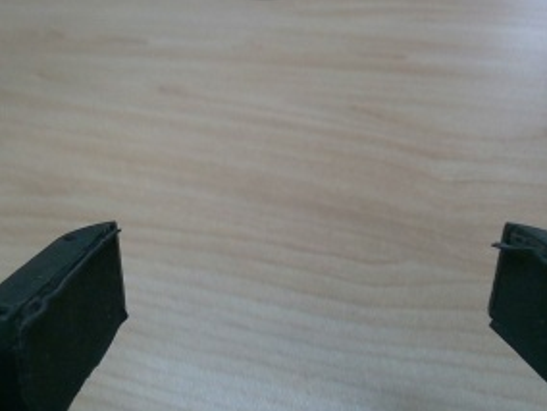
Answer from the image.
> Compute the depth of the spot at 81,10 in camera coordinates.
around 0.340 m
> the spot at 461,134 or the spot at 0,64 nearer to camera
the spot at 461,134
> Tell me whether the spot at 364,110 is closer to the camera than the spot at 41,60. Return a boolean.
true
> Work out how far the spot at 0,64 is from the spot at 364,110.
around 0.253 m
